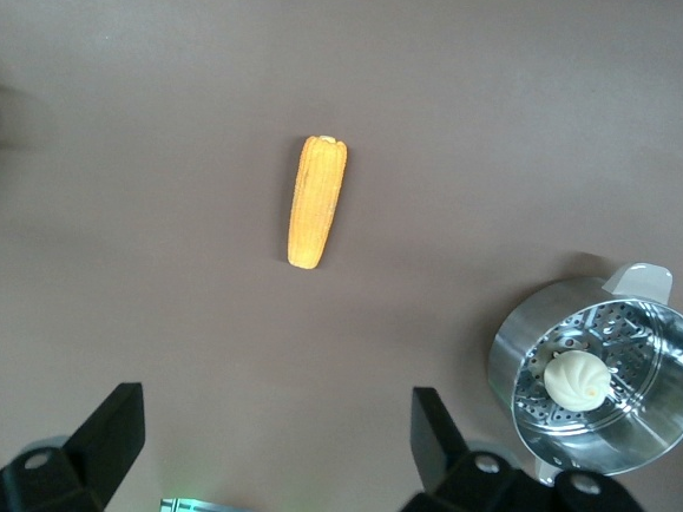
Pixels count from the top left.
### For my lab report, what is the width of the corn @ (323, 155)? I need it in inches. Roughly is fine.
2 inches

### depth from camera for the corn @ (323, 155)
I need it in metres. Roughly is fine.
0.50 metres

